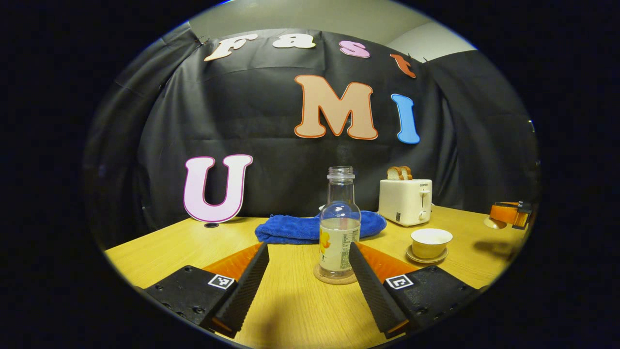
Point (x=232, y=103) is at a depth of 22.8 inches.
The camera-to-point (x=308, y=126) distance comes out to 23.2 inches.
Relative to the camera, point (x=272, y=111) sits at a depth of 23.5 inches.
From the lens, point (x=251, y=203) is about 25.7 inches away.
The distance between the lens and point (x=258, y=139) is 24.4 inches.
